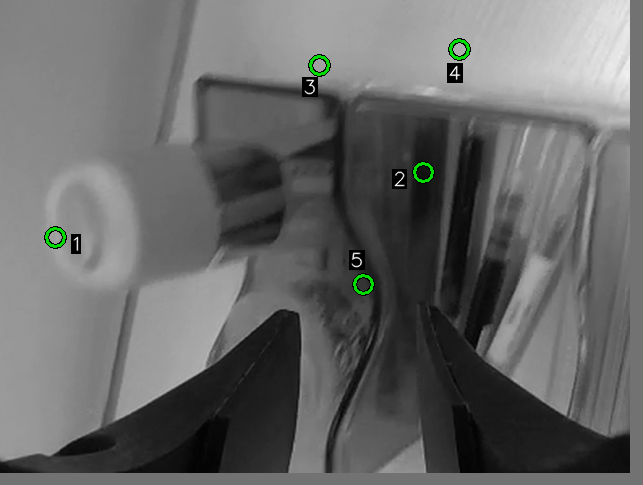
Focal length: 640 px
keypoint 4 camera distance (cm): 24.5
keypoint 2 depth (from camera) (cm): 25.4
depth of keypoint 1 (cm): 18.9
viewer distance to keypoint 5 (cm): 27.7
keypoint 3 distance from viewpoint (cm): 29.5
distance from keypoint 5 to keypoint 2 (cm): 5.6
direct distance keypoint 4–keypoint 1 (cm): 15.8
